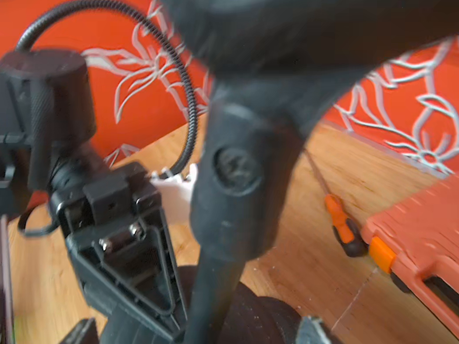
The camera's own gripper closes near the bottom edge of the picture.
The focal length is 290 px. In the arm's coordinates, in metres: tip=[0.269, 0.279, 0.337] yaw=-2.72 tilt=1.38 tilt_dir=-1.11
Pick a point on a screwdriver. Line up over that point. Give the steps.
Screwdriver: pixel (342, 223)
Going straight down, the gripper lands: below the image
Gap right in the image ≈ 0.164 m
Gap up in the image ≈ 0.263 m
Image right, in the arm's axes = (cos(yaw), sin(yaw)) = (cos(-2.72), sin(-2.72)) = (-0.912, -0.409)
Image up, in the arm's axes = (-sin(yaw), cos(yaw)) = (0.409, -0.912)
Move = gap right · image right + gap up · image up = 0.164 · (-0.912, -0.409) + 0.263 · (0.409, -0.912) = (-0.042, -0.307) m
Goal = tip + move = (0.269, 0.279) + (-0.042, -0.307) = (0.227, -0.028) m
Distance to move = √((-0.042)² + (-0.307)²) = 0.310 m
Lined up before the move (within 0.02 m)? 0.310 ≥ 0.02, so no
